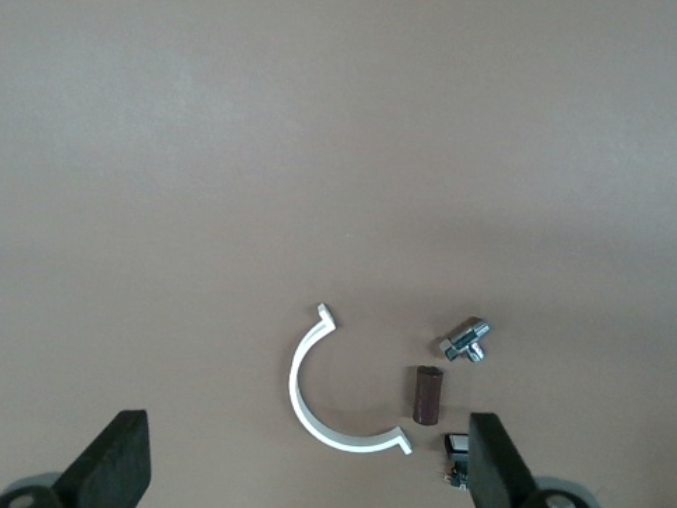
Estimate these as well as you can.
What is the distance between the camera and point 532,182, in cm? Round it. The camera is 60 cm from point 532,182.
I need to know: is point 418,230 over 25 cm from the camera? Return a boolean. True
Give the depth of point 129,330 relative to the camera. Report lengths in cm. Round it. 62 cm, roughly.
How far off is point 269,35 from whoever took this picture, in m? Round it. About 0.57 m.
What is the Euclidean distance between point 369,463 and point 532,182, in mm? Around 378 mm.
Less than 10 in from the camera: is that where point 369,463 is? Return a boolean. False
